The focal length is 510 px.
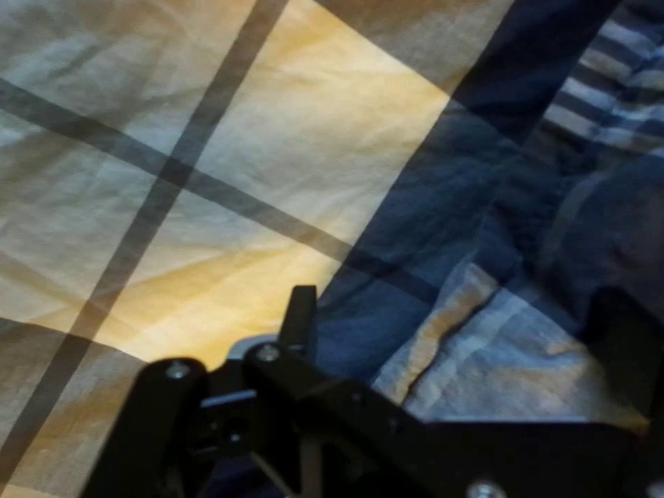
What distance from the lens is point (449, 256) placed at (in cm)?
23.7

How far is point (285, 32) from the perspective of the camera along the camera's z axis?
0.183 meters

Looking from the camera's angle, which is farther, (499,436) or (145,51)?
(145,51)

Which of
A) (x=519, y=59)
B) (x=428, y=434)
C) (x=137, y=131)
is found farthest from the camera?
(x=519, y=59)

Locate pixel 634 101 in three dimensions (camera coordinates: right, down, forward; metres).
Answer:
(0.098, -0.048, 0.160)

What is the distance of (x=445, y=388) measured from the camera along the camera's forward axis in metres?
0.172

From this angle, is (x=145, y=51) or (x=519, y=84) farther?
(x=519, y=84)

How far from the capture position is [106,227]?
193mm

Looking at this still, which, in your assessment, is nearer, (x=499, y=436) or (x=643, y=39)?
(x=499, y=436)

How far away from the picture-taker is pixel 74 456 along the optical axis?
0.223m

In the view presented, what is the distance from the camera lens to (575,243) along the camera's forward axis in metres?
0.161

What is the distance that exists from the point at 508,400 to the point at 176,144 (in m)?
0.144

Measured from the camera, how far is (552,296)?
0.163 m

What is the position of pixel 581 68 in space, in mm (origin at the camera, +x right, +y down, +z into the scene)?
(86, -62, 171)

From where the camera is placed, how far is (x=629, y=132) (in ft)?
0.520

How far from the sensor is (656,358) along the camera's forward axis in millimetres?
122

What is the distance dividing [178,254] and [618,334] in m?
0.157

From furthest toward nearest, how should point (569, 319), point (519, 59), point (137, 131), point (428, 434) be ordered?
point (519, 59), point (137, 131), point (569, 319), point (428, 434)

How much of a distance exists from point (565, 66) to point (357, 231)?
0.374 feet

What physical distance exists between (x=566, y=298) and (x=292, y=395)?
104 millimetres

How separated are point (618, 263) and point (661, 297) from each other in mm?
15

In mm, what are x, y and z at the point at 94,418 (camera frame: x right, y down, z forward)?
(-101, 72, 220)

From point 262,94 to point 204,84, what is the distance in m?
0.021
